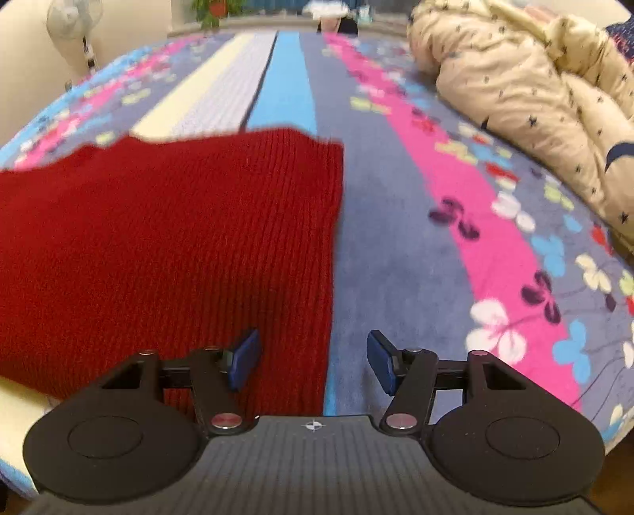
The point at (308, 220) appears at a camera distance of 20 centimetres.
Measured from the camera, the star-print quilt seen at (527, 91) is 39 centimetres away.
In this image, the depth of the point at (370, 69) is roughly 71 centimetres.
The depth of the point at (516, 227) exceeds that of the point at (62, 276) by 15 centimetres.
Looking at the point at (210, 57) and the point at (520, 237), what sits nearer the lens is the point at (520, 237).
The point at (157, 79) has a depth from the camera of 60 centimetres.
